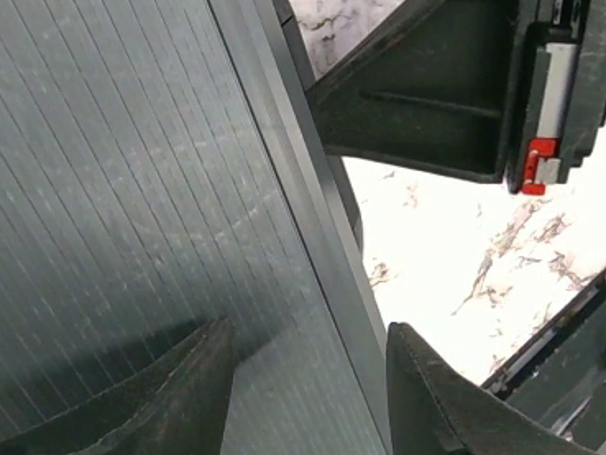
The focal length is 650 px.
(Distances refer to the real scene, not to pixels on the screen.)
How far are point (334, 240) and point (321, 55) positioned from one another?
5.26 inches

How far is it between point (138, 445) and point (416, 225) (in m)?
0.26

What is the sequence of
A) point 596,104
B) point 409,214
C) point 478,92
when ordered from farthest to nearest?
point 409,214
point 478,92
point 596,104

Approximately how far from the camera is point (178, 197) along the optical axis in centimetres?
13.8

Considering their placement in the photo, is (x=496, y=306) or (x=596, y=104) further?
(x=496, y=306)

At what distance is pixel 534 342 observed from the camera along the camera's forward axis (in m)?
0.42

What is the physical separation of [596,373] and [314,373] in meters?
0.38

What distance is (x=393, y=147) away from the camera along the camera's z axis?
226 millimetres

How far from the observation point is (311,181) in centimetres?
15.7

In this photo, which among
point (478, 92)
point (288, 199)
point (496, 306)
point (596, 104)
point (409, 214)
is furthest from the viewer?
point (496, 306)

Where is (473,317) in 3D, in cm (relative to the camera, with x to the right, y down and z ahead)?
(10.0, 5.3, 37.0)

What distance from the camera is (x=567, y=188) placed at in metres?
0.40

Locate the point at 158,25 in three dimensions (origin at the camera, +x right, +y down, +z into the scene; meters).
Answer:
(-0.028, -0.039, 0.129)

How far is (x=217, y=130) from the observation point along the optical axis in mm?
140

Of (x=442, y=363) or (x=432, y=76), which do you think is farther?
(x=432, y=76)

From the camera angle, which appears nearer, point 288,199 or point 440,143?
point 288,199

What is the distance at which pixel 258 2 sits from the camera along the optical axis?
142mm

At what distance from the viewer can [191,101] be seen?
0.14 m

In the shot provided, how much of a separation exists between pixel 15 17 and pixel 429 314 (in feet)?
0.90

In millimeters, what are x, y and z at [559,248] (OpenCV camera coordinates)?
(167, 14, 410)

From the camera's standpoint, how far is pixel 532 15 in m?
0.18

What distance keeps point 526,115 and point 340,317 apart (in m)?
0.08
